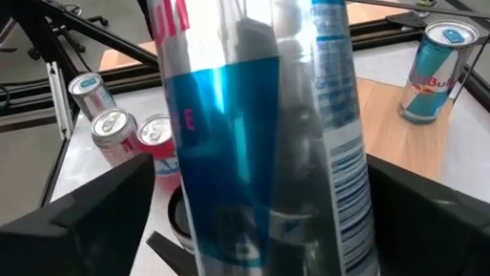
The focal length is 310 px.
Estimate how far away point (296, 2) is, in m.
0.073
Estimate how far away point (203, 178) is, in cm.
7.9
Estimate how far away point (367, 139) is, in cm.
43.5
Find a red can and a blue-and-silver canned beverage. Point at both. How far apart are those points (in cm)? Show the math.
Red can: pixel (153, 133), depth ≈ 39.5 cm
Blue-and-silver canned beverage: pixel (446, 47), depth ≈ 35.1 cm
Gap in the image plane ≈ 36.0 cm
Depth gap = 39.5 − 35.1 = 4.4 cm
Distance = √(gap in the image plane² + depth gap²) = √(36.0² + 4.4²) = 36.3 cm
